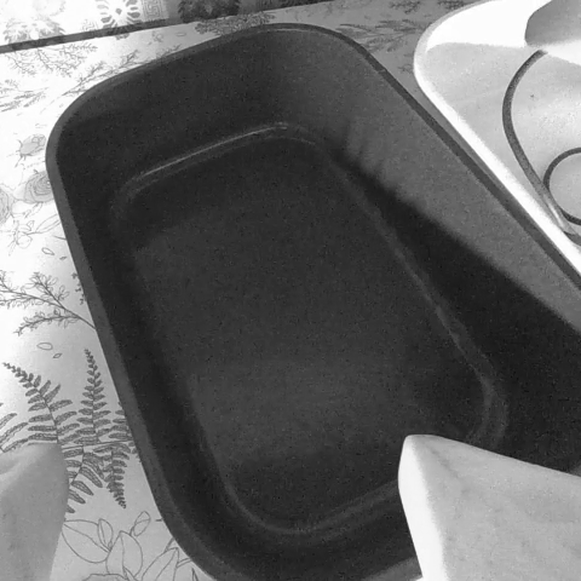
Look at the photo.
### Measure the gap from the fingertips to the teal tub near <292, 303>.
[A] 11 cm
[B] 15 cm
[B] 15 cm

